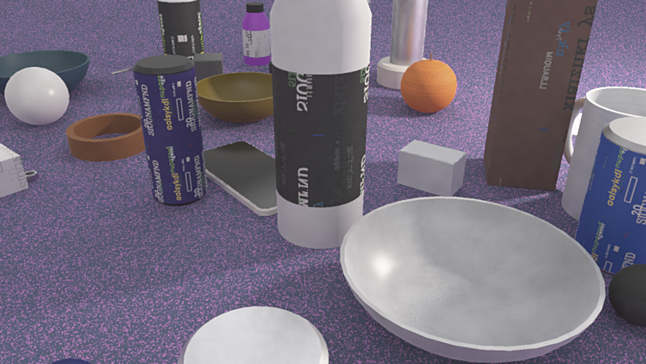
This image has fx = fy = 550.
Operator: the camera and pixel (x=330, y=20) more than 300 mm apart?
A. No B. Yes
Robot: B
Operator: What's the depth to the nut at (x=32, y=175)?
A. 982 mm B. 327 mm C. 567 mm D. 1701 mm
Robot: C
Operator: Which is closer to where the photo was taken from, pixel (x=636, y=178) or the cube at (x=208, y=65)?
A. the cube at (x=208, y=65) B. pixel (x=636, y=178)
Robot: B
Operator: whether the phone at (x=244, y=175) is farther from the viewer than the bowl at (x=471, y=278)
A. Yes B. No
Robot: A
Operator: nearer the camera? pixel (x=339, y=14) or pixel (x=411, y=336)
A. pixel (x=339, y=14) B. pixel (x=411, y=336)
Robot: B
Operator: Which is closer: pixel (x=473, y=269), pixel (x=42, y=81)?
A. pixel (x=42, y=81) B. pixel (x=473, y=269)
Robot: B
